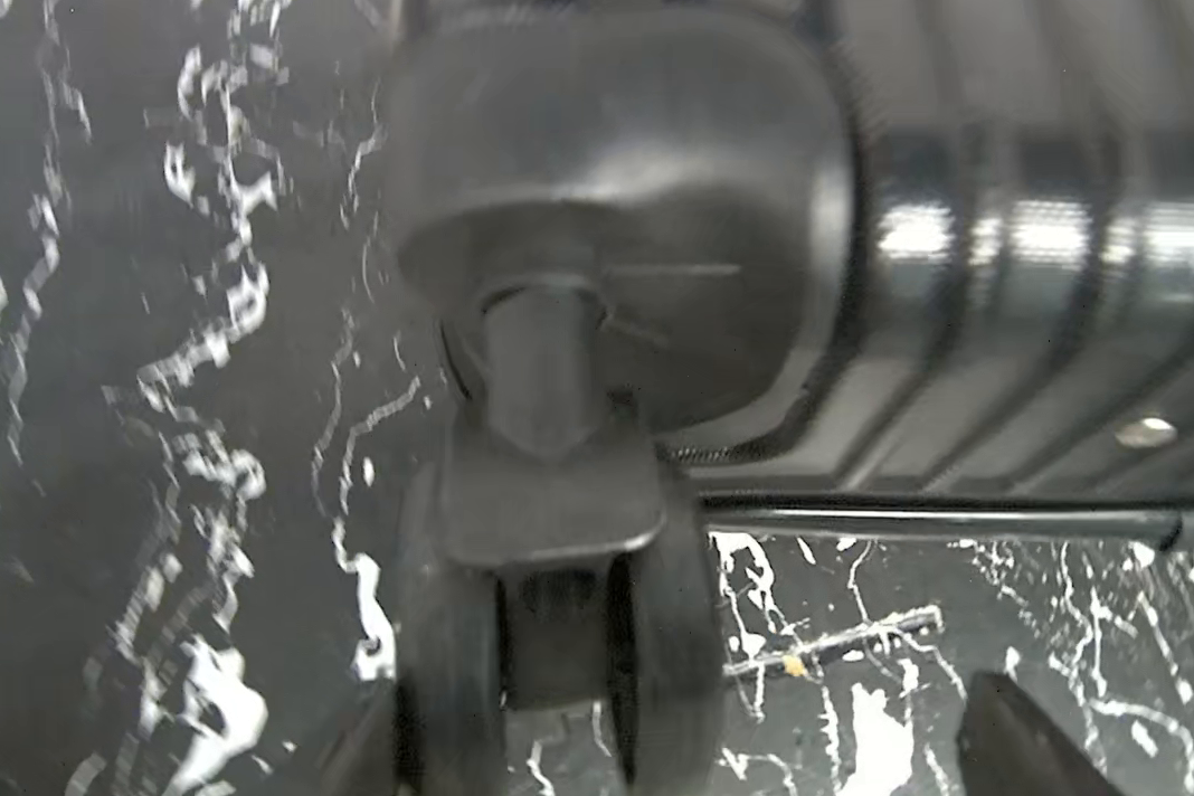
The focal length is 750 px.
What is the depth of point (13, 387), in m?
0.30
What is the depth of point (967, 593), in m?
0.30
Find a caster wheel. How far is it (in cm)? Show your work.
Location: (448, 596)
Opposite edges: (398, 660), (500, 656)
Size in pixels = sqrt((500 - 398)**2 + (660 - 656)**2) = 102 px
Physical size ~ 1.2 cm
Depth = focal length * physical size / size in pixels = 750 * 1.2 / 102 = 8.8 cm
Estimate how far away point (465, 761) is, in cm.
8.7
